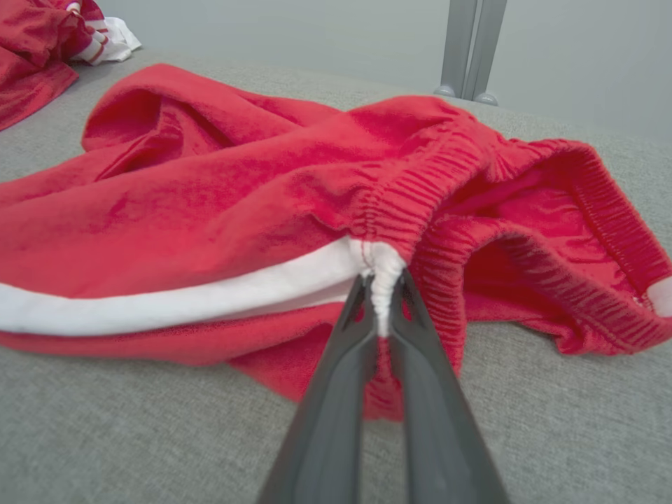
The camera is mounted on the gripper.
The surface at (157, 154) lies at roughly 0.172 metres from the camera.
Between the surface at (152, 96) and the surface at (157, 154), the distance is 0.026 metres.
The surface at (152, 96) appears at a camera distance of 0.165 metres.
